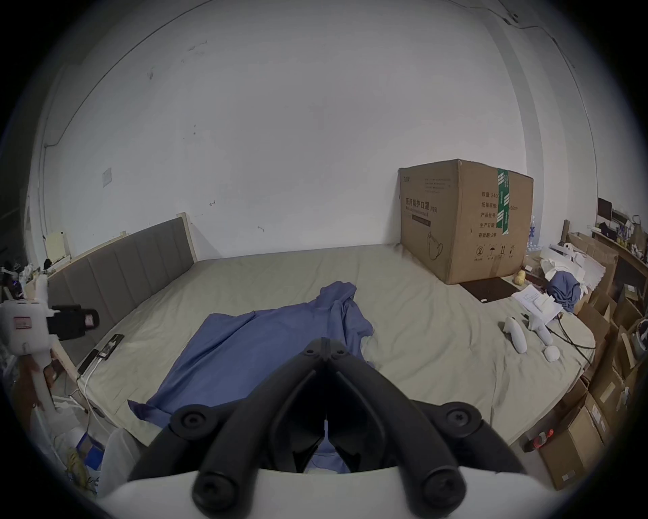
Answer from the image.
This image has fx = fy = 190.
Between the spot at pixel (308, 288) and the spot at pixel (283, 207), the lens is nearest to the spot at pixel (308, 288).
The distance from the camera to the spot at pixel (490, 280) is 650 mm.
Taking depth into account, the spot at pixel (490, 280) and the spot at pixel (270, 370) are 930 mm apart.
The straight-line distance between the spot at pixel (283, 207) and the spot at pixel (274, 330) is 847 mm.
Seen from the camera, the spot at pixel (274, 330) lies at a depth of 534 mm.
The Euclidean distance from the spot at pixel (314, 125) to the spot at pixel (265, 206) measures 598 mm.
Relative to the camera, the spot at pixel (265, 206) sits at a depth of 1171 mm.
Looking through the camera, the spot at pixel (314, 125) is about 982 mm away.
